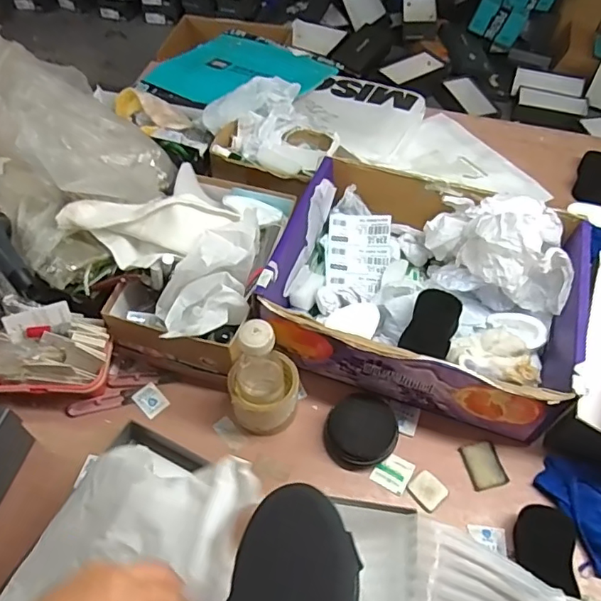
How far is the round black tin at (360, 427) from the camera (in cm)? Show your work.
Edges: (360, 392), (360, 470)
Real size ≈ 10.3 cm
Apparent size = 470 − 392 = 78 px
Focal length ≈ 530 px
Depth = focal length × real size / apparent size = 530 × 10.3 / 78 = 70.0 cm
